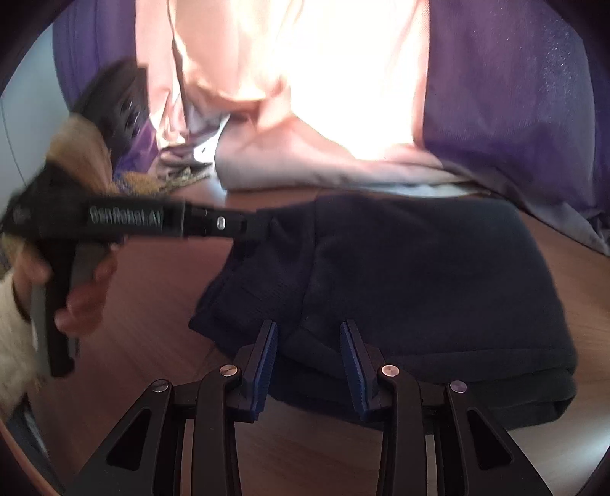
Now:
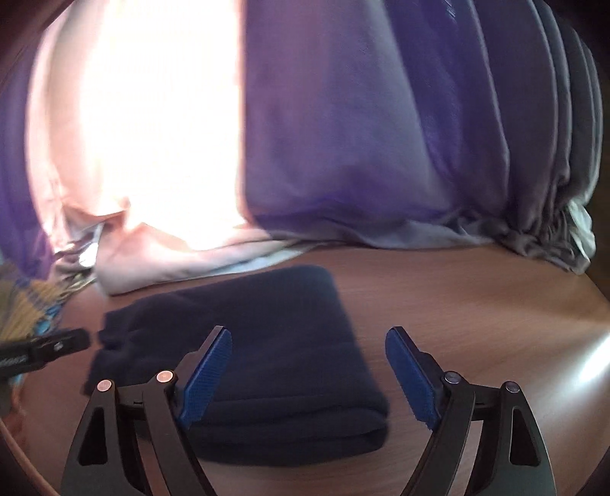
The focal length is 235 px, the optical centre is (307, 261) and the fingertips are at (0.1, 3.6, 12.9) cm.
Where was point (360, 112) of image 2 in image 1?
[559, 75]
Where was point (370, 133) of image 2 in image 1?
[564, 99]
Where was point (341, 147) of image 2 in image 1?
[540, 102]
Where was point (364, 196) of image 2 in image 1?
[538, 159]
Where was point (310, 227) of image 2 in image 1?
[481, 171]
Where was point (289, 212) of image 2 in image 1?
[464, 148]
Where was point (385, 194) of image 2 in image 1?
[557, 166]
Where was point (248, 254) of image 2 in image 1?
[417, 178]
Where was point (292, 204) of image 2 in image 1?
[474, 139]
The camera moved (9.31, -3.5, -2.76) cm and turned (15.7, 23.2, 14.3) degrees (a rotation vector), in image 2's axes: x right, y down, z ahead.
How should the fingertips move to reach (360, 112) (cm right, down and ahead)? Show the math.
Match in image 1: (559, 75)
Lens distortion: too large to triangulate
Depth ≈ 22.4 cm
Right of the camera ≈ 6.0 cm
Down from the camera ≈ -17.0 cm
Offset = (right, down, depth) − fingertips = (6.0, -17.0, 22.4) − (0.1, 3.6, 12.9) = (5.9, -20.6, 9.5) cm
Between the fingers? no
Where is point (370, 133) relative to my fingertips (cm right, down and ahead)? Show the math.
Match in image 1: (564, 99)
Lens distortion: too large to triangulate
Depth ≈ 24.1 cm
Right of the camera ≈ 7.4 cm
Down from the camera ≈ -15.2 cm
Offset = (right, down, depth) − fingertips = (7.4, -15.2, 24.1) − (0.1, 3.6, 12.9) = (7.3, -18.8, 11.2) cm
Between the fingers? no
